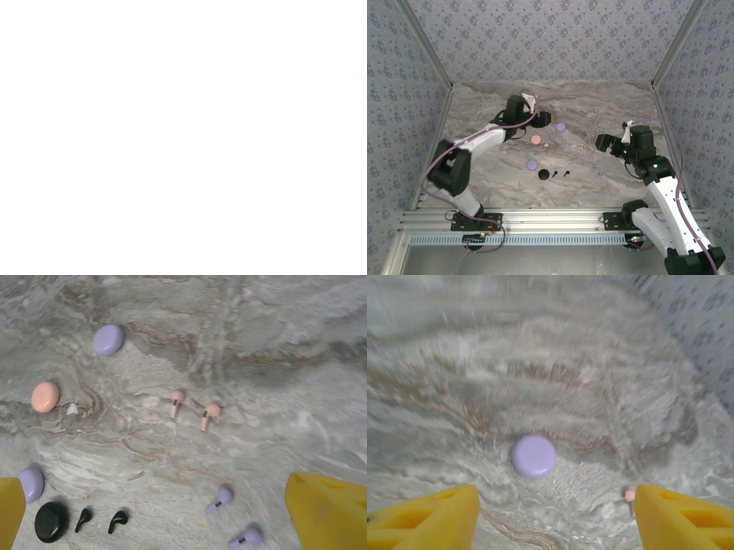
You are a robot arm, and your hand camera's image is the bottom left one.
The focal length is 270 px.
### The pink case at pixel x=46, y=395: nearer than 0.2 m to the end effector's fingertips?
no

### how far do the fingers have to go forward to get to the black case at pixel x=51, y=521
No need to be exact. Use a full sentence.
Along the tool axis, the black case at pixel x=51, y=521 sits beyond the tool tip by 16 cm.

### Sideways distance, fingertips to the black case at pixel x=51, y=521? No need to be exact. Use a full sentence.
The sideways correction needed to align the end effector with the black case at pixel x=51, y=521 is 13 cm left.

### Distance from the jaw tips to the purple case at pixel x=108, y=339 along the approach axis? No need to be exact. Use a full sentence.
Along the tool axis, the purple case at pixel x=108, y=339 sits beyond the tool tip by 30 cm.

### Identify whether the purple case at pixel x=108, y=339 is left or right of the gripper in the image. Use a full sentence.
Horizontally, the purple case at pixel x=108, y=339 is offset from the gripper to the left.

